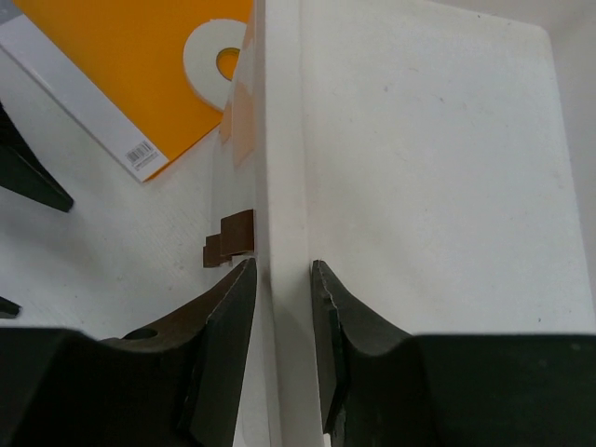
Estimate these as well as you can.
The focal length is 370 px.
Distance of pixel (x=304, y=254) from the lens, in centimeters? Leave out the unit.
14.2
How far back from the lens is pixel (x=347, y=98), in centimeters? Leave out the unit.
22.1
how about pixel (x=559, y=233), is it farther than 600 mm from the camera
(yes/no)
No
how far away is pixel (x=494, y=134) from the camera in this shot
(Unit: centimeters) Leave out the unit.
24.9
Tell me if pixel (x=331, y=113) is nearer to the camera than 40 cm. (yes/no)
Yes
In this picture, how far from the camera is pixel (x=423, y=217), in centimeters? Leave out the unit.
22.6
